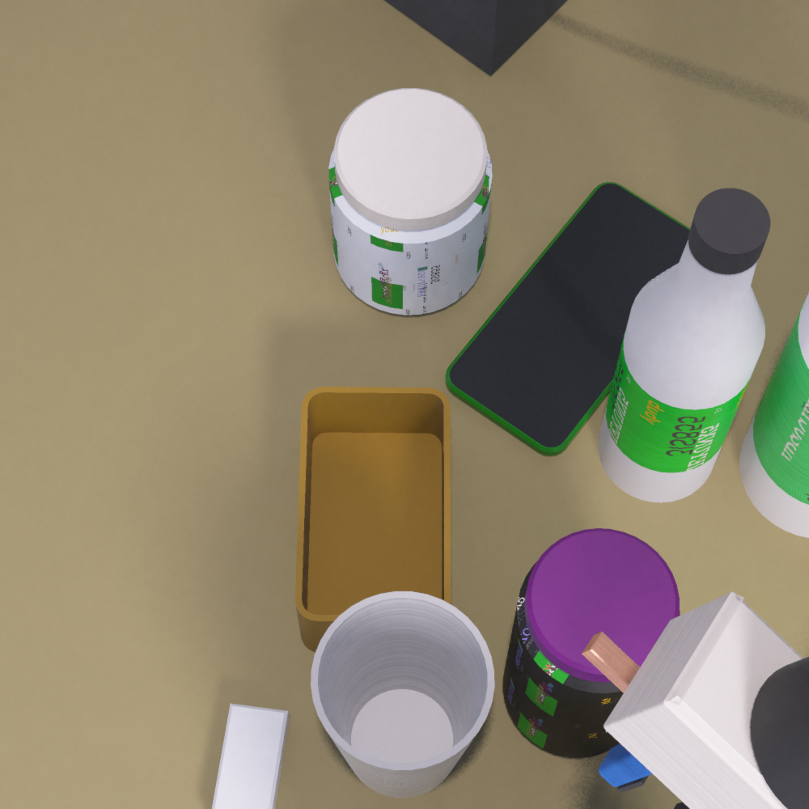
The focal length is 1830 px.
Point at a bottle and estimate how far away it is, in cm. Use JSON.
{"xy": [688, 355], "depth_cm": 78.4}
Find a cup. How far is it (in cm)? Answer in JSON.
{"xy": [402, 689], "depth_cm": 87.9}
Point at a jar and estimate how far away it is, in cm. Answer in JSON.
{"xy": [409, 201], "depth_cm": 87.6}
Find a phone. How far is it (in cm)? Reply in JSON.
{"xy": [566, 320], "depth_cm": 95.5}
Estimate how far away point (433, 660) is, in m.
0.84
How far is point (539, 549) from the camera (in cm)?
91.2
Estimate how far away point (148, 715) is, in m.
0.88
